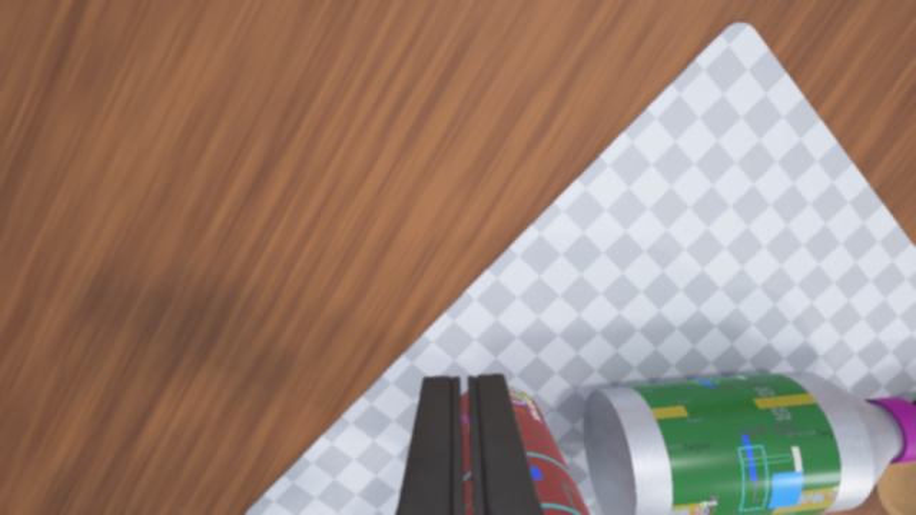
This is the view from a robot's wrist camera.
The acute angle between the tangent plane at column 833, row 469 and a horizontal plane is 13°.
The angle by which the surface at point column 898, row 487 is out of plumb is 52°.
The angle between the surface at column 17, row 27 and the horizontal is 0°.
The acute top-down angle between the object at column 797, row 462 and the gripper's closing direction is 0°.
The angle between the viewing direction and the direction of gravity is 16°.
